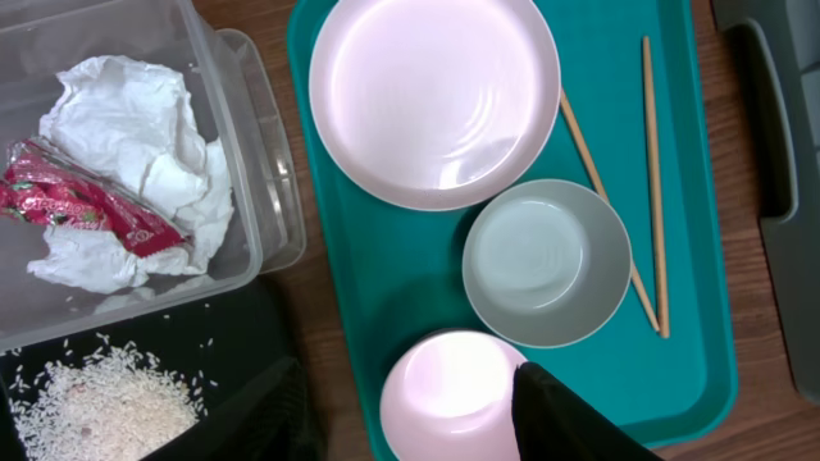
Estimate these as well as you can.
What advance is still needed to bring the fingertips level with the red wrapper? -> 21.2 cm
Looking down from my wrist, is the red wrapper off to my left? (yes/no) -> yes
